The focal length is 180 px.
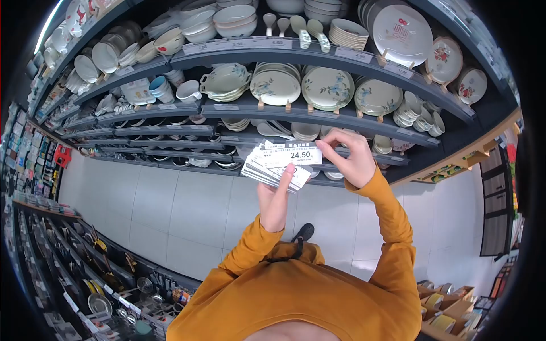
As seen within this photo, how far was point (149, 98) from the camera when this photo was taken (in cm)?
67.5

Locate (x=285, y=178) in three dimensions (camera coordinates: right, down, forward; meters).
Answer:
(0.036, 0.007, 0.278)

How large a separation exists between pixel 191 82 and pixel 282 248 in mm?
768

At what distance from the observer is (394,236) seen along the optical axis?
0.953 feet

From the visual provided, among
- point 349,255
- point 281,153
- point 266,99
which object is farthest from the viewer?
point 349,255

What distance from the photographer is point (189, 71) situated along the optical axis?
746 millimetres

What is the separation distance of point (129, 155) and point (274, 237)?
78.62 inches

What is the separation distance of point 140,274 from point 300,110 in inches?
79.01

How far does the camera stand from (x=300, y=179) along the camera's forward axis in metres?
0.294

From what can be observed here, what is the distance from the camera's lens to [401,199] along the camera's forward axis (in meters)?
1.476

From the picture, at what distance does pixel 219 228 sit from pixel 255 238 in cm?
137.3

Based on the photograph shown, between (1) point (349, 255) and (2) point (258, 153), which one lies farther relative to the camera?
(1) point (349, 255)

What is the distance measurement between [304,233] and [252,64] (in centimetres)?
130.6

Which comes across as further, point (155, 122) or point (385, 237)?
point (155, 122)

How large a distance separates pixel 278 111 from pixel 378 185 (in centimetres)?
51.0

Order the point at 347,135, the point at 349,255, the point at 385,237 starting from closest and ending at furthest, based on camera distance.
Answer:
the point at 347,135 < the point at 385,237 < the point at 349,255

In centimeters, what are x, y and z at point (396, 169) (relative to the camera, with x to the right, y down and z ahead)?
(112.0, -3.8, 115.3)

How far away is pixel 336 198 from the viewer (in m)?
1.525

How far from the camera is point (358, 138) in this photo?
0.785ft

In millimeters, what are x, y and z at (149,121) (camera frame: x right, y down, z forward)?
(-726, -337, 902)

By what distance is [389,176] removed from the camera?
1.202 metres

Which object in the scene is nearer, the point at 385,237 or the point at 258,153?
the point at 258,153

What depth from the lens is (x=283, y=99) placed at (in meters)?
0.605
